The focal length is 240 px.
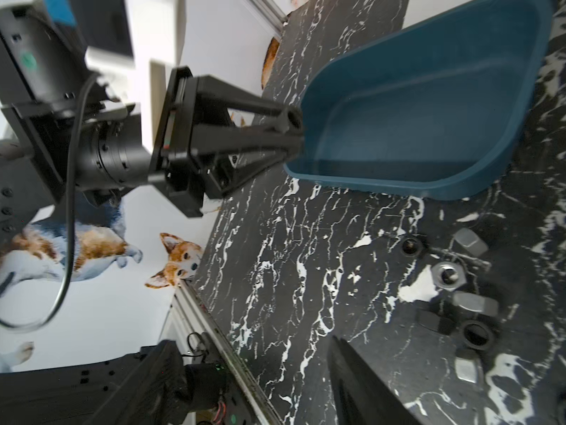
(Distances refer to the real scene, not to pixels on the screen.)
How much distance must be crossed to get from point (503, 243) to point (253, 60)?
0.672 meters

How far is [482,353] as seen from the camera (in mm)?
212

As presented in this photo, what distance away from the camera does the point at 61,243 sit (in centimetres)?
45.3

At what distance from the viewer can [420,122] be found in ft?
0.988

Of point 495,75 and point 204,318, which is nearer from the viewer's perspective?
point 495,75

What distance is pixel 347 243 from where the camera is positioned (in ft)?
1.054

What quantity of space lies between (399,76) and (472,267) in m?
0.237

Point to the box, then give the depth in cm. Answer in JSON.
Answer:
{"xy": [401, 85], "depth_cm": 33.6}

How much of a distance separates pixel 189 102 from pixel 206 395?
0.394m

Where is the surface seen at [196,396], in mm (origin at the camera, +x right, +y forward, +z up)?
(-133, 344, -261)

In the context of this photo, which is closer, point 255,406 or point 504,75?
point 504,75

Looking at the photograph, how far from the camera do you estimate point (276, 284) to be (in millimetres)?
386

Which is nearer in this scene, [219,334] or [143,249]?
[219,334]

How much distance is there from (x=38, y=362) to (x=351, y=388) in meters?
0.739

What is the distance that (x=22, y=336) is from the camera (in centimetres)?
43.8

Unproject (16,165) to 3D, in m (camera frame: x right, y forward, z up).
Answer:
(-0.207, 0.159, 0.034)

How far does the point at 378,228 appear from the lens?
300mm

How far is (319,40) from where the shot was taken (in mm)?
505
